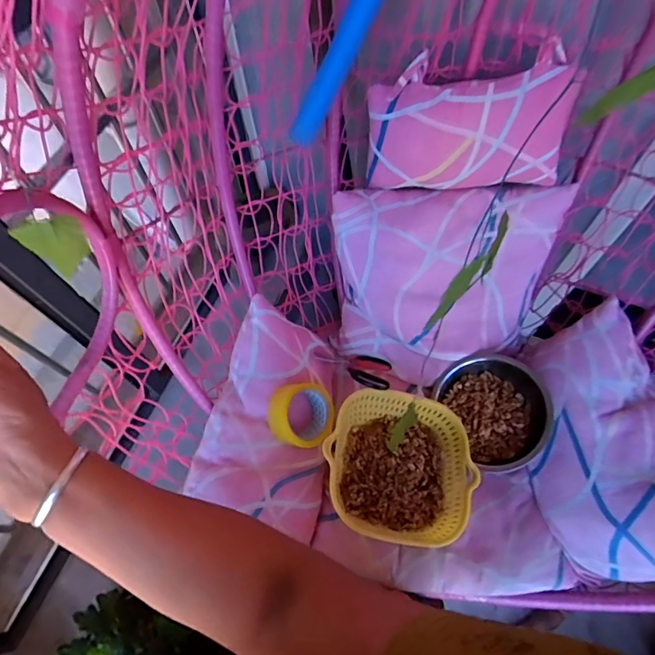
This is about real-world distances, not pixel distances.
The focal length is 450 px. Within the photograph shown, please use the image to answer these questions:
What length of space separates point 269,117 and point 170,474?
0.57 metres

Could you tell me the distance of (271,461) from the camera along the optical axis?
0.72m

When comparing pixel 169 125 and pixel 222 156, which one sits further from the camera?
pixel 222 156

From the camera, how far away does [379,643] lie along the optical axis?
0.798 feet

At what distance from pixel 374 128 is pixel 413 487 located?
60.2 centimetres

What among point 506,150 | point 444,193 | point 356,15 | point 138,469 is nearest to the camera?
point 356,15

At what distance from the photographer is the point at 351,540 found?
28.48 inches

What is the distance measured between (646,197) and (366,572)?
0.74m

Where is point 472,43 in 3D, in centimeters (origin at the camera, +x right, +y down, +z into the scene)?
(21.7, -42.6, 66.9)

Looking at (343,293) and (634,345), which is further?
(343,293)

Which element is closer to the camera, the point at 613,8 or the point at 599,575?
the point at 613,8

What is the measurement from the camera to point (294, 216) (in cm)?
83.5

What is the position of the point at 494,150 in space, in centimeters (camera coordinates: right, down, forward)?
(27.0, -28.6, 72.1)

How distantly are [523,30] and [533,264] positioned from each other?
371 mm

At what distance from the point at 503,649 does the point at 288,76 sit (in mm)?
701

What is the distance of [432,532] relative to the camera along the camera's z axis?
2.394ft

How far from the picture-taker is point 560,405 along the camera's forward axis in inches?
29.22

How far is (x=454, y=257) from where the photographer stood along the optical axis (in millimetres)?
805

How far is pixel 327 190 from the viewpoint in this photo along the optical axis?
840mm

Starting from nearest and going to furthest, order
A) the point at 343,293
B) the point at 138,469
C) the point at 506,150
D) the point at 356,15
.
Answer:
the point at 356,15 → the point at 138,469 → the point at 506,150 → the point at 343,293

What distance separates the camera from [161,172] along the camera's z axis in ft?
1.91

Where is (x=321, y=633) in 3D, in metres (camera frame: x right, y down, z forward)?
(-0.003, 0.184, 0.268)

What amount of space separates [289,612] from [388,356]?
61.1cm
